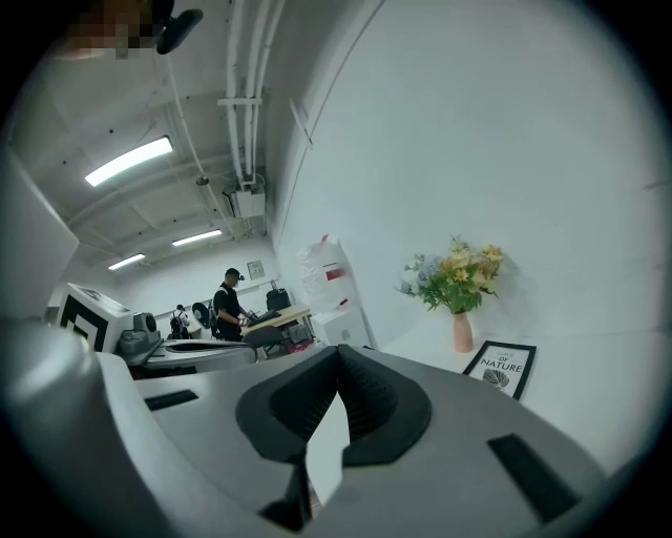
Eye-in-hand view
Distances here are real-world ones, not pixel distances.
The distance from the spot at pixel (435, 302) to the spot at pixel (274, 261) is 494.5 centimeters.
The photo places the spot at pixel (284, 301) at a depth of 337.9 centimeters.
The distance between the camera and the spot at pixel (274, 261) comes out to 482.3 centimeters.
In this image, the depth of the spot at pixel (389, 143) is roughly 51.6 centimeters.
